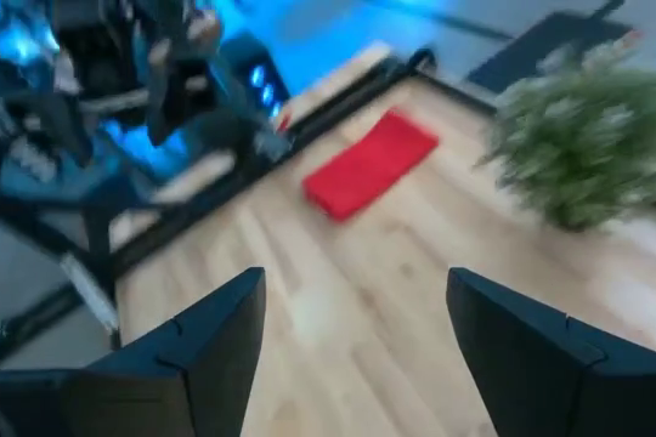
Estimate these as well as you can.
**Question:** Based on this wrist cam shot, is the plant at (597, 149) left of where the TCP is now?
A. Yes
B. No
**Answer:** B.

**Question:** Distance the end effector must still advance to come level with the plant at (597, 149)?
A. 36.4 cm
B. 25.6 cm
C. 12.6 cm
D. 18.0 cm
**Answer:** B.

